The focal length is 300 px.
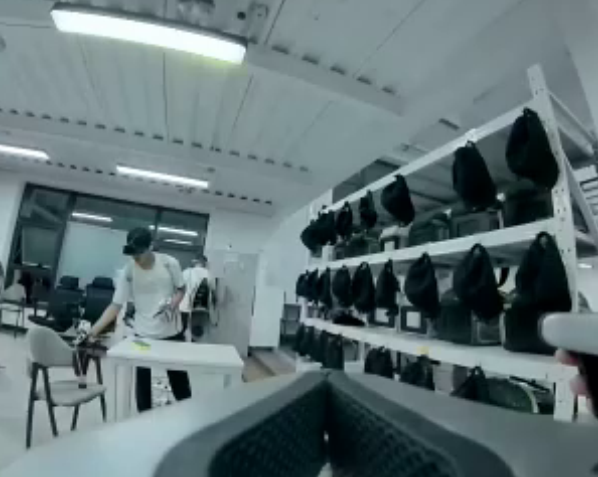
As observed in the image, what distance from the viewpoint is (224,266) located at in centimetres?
510.1

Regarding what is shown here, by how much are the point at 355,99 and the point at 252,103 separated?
3.417 feet

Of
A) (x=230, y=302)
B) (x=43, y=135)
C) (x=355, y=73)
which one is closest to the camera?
(x=355, y=73)

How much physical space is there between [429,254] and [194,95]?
2.520m

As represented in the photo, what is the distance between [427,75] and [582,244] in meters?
1.790

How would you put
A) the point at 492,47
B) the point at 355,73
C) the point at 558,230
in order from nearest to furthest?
the point at 558,230, the point at 492,47, the point at 355,73

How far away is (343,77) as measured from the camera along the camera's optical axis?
219.0 cm

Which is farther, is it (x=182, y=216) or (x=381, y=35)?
(x=182, y=216)

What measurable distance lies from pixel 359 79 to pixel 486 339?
2.082 m

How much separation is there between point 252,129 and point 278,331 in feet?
11.340

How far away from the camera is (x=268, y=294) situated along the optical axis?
5316 millimetres

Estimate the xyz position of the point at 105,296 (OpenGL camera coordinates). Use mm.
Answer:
(-2923, -897, -4202)

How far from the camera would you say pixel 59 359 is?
172.5cm

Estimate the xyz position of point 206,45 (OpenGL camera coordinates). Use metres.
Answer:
(-0.554, 1.120, -1.559)

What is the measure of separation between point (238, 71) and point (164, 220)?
3.526 metres

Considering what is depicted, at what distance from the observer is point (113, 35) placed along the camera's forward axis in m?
1.445

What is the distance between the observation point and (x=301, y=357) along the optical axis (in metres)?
2.370

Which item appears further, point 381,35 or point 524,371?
point 381,35

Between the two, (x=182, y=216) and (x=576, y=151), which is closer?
(x=576, y=151)

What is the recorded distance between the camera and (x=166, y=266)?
7.386 feet

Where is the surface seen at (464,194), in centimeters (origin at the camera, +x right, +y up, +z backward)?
(61.9, 16.4, -104.1)

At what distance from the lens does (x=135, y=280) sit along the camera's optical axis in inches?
85.02

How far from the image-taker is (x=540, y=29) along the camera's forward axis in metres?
1.267
